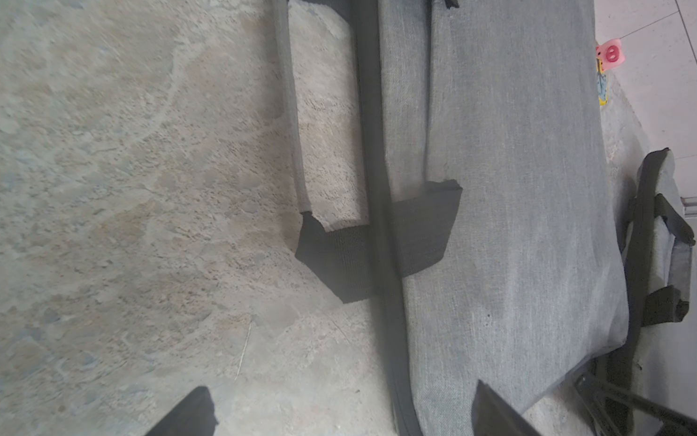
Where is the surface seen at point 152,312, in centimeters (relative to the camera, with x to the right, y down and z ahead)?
(-7.7, 3.4, 12.4)

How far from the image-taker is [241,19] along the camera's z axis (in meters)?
0.15

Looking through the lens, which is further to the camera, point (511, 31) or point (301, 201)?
point (511, 31)

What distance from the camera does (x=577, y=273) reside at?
25.0 cm

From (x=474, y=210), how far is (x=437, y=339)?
0.07 metres

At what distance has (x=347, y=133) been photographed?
0.561 feet

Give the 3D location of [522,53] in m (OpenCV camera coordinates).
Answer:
(0.118, -0.105, 0.211)

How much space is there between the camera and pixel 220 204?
0.458 feet

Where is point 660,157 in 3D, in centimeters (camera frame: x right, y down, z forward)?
(40.6, -7.4, 40.8)

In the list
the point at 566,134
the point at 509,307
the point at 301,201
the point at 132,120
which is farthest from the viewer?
the point at 566,134

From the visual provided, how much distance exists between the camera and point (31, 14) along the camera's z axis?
0.11 metres

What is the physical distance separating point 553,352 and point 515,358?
0.06 m

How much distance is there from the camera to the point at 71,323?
11.1 centimetres

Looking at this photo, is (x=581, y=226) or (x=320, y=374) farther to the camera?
(x=581, y=226)

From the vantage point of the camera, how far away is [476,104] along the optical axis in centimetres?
18.0

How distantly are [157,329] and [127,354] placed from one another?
12 millimetres

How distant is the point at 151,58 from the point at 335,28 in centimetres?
9.2

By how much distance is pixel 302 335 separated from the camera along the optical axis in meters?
0.16

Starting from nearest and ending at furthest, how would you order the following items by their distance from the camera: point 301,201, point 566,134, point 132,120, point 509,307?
1. point 132,120
2. point 301,201
3. point 509,307
4. point 566,134

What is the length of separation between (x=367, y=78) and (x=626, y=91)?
57.9cm

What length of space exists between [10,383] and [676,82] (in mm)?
755

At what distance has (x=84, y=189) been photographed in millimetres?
115
